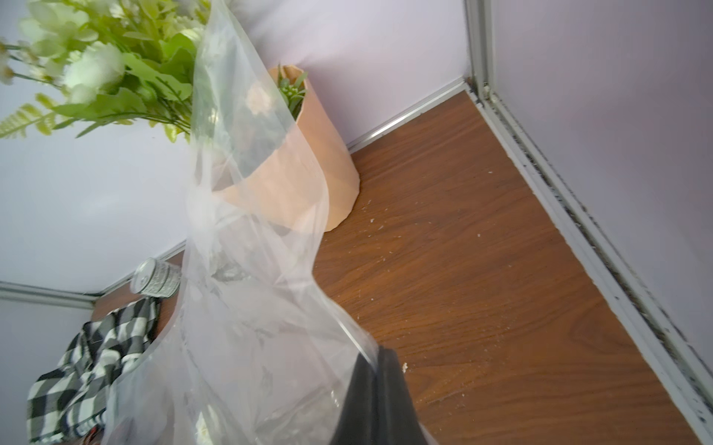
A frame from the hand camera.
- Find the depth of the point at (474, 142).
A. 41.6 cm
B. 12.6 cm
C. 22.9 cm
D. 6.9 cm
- A.
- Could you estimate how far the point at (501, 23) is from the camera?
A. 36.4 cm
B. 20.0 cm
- A.
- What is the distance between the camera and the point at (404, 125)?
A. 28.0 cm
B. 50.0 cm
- B.
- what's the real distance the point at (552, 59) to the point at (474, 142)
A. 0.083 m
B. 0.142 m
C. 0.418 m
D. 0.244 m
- B.
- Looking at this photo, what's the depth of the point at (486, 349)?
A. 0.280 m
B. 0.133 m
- A.
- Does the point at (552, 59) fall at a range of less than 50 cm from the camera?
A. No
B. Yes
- B.
